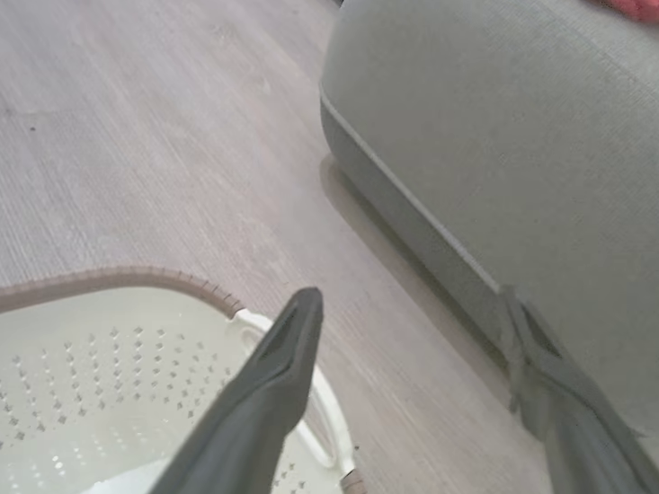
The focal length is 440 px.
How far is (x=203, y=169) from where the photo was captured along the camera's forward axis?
589mm

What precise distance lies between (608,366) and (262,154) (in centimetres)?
50.5

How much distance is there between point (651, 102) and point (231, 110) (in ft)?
1.821

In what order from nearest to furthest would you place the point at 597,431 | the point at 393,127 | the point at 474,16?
the point at 597,431
the point at 474,16
the point at 393,127

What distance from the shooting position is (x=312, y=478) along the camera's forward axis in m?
0.267

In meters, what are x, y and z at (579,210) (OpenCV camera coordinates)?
(0.219, -0.033, 0.355)

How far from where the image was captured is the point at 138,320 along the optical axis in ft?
1.021

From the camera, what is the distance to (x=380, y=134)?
501mm

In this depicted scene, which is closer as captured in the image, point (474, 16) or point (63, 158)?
point (474, 16)

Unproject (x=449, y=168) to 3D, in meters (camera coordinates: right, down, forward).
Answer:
(0.123, -0.083, 0.444)

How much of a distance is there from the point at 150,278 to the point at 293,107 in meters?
0.519

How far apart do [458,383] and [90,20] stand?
732 millimetres

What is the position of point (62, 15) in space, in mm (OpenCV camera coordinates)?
(-375, -330, 695)

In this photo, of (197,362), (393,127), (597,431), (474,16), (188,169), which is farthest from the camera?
(188,169)

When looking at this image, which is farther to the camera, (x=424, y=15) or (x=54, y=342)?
(x=424, y=15)

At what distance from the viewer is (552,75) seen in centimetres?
35.1

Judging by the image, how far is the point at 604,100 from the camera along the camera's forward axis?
32.7cm

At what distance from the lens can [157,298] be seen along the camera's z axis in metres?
0.302

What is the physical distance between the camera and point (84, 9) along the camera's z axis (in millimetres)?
726

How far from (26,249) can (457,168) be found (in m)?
0.409

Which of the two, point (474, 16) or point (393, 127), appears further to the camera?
point (393, 127)

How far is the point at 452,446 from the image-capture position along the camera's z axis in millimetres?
443
